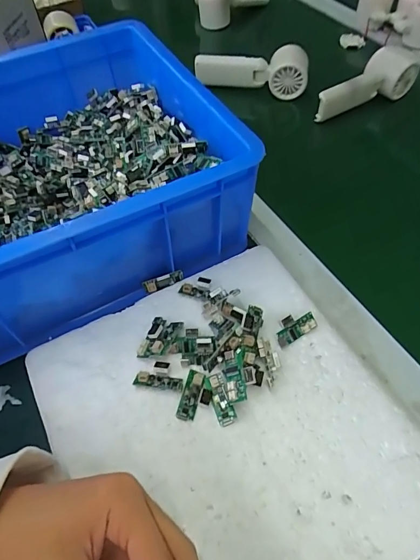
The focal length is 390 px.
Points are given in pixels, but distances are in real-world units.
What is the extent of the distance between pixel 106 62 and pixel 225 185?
0.779ft

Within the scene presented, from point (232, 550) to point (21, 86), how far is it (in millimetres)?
464

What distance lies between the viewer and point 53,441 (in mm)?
298

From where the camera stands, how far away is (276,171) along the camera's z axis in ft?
2.158

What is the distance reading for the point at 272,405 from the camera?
30.7cm

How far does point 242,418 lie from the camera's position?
0.988 ft

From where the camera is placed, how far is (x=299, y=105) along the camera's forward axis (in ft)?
1.908

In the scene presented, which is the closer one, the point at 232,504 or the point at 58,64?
the point at 232,504

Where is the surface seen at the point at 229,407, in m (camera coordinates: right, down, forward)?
(0.015, 0.097, 0.299)

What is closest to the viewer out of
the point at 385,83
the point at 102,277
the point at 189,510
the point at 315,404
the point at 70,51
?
the point at 189,510

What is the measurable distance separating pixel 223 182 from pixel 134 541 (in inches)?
9.67

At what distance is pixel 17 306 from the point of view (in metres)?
0.308

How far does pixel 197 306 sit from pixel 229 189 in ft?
0.353

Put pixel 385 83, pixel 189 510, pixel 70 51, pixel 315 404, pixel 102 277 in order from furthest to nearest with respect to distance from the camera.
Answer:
pixel 385 83
pixel 70 51
pixel 102 277
pixel 315 404
pixel 189 510

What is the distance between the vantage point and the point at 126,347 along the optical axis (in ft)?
1.099

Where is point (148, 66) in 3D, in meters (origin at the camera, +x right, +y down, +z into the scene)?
(-0.067, -0.235, 0.430)

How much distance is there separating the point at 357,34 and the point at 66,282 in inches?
26.12

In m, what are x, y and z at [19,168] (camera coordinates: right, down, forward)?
(-0.216, -0.127, 0.442)

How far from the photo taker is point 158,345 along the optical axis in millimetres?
323

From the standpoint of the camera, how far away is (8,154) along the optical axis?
1.440ft

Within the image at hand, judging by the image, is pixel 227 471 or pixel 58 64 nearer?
pixel 227 471

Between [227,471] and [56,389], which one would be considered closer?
[227,471]

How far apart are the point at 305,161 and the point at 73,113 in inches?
13.88
